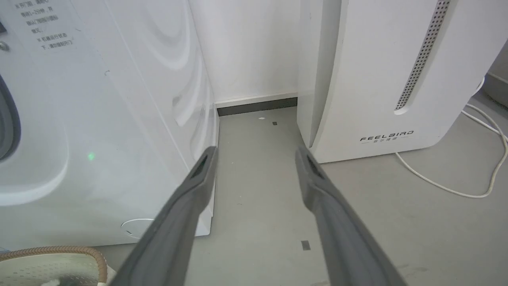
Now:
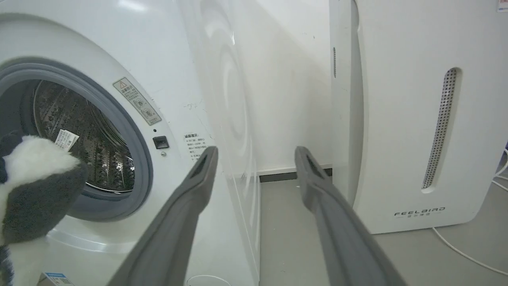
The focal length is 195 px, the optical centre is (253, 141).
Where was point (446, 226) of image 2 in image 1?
[409, 150]
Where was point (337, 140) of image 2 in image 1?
[305, 52]
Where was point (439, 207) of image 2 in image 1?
[407, 131]
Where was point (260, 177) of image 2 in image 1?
[218, 110]
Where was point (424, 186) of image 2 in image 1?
[397, 107]
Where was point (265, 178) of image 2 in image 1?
[224, 111]
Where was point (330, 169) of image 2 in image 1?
[295, 98]
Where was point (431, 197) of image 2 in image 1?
[402, 119]
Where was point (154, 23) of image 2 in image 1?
out of view
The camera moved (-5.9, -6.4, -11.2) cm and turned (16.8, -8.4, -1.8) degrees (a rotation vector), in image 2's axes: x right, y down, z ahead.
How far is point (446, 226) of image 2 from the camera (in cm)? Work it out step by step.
Same point in image 1: (409, 150)
Lens distortion: too large to triangulate
Depth ~ 58.5 cm
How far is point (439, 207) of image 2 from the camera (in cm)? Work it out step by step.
Same point in image 1: (407, 131)
Lens distortion: too large to triangulate
Depth ~ 53.6 cm
